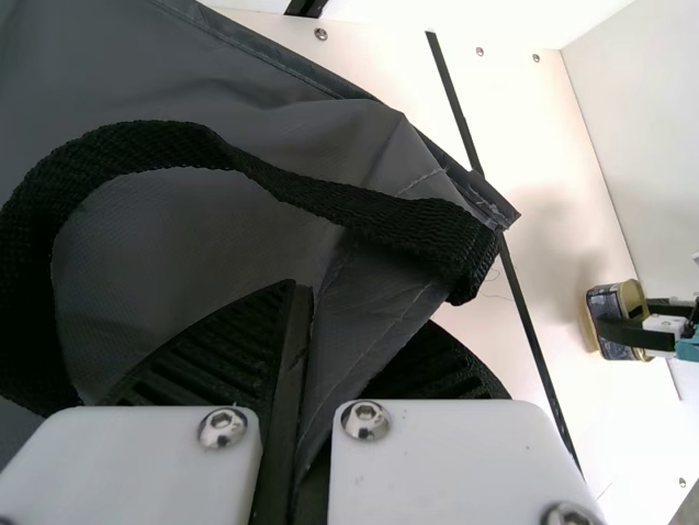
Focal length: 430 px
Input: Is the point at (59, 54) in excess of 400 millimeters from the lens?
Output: No
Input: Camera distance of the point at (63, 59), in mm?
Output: 268 millimeters
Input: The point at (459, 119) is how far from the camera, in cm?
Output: 51.9 centimeters
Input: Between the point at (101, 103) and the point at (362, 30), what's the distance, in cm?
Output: 30.2 centimeters
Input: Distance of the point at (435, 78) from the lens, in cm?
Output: 51.1 centimeters
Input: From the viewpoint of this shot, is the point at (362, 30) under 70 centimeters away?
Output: Yes
